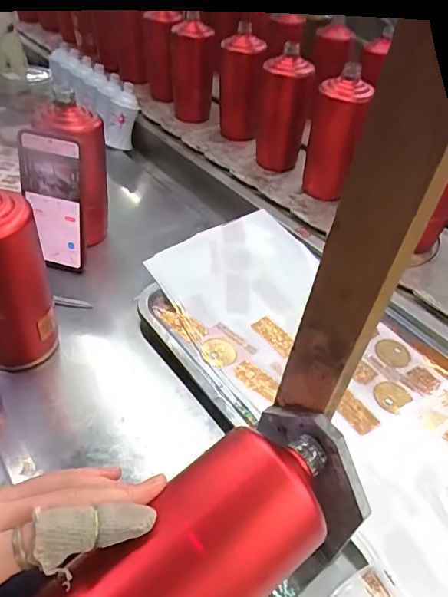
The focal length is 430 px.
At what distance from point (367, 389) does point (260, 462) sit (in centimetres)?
25.4

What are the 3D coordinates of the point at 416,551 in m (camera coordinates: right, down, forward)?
(0.154, 0.203, 0.349)

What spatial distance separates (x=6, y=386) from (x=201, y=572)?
0.302 meters

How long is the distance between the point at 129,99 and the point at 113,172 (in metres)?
0.145

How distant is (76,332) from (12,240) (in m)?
0.194

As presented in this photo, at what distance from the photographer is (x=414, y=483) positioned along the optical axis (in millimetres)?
385

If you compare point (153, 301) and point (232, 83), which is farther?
point (232, 83)

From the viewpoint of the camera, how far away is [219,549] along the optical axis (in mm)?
238

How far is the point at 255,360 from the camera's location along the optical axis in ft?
1.600

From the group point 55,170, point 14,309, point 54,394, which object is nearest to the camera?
point 14,309

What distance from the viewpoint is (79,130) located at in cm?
53.8

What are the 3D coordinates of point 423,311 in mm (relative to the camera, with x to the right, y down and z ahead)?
(248, 17, 539)

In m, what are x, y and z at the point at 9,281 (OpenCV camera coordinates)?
(-0.182, -0.015, 0.369)

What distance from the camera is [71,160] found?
1.671 feet

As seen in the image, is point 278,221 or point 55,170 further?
point 278,221

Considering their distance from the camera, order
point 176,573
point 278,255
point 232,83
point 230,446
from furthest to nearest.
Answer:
1. point 232,83
2. point 278,255
3. point 230,446
4. point 176,573

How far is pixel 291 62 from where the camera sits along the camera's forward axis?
2.365 feet

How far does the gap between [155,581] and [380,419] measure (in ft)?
0.950

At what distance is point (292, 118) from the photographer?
0.771m

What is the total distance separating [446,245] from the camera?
66.1 cm

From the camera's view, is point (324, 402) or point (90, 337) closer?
point (324, 402)

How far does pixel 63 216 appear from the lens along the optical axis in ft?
1.766
